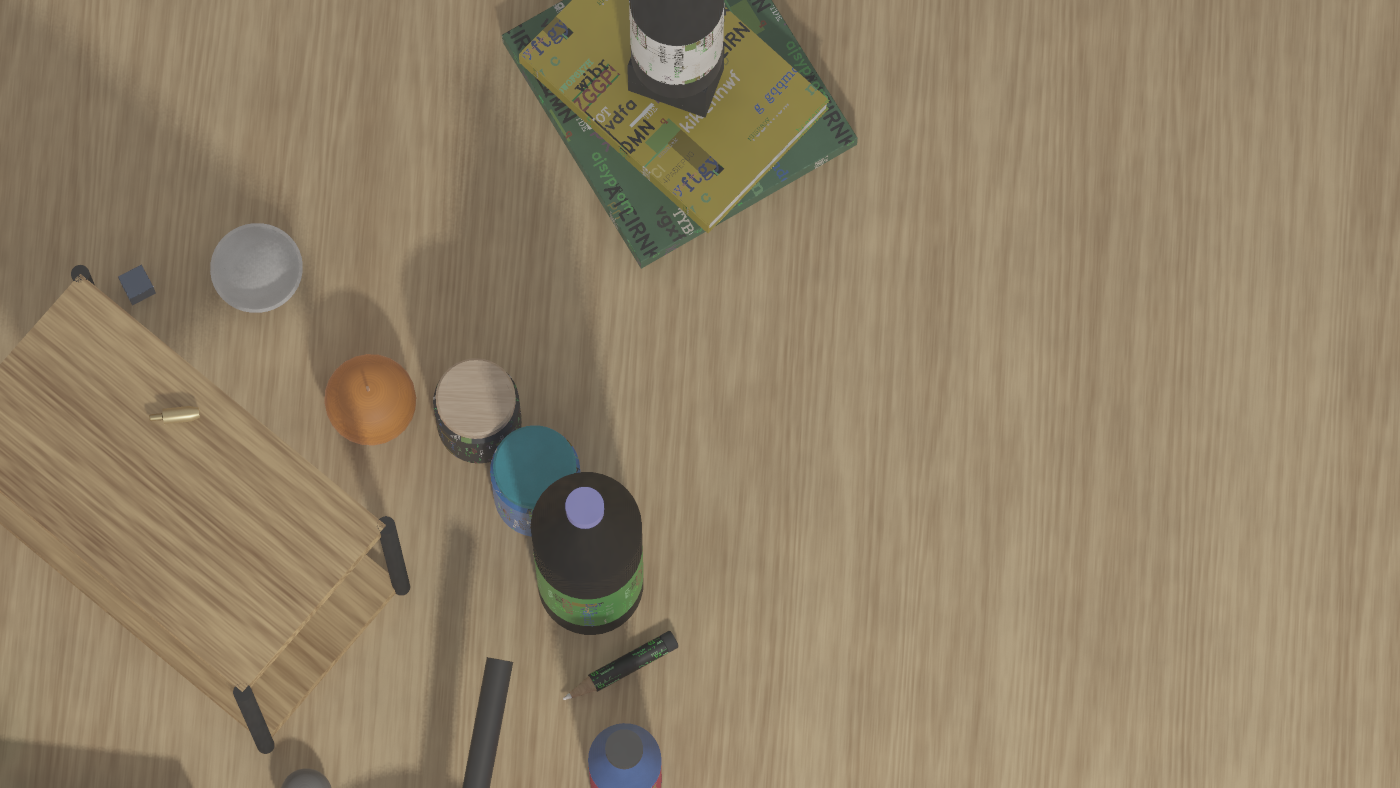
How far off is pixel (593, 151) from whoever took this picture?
4.7 m
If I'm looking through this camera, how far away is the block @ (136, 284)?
4.7 m
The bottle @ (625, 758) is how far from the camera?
4.4 m
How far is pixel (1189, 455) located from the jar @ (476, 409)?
0.6 m
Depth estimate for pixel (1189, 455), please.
4.7 m
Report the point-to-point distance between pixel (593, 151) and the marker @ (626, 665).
0.4 m
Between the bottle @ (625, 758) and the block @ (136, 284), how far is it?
0.6 m
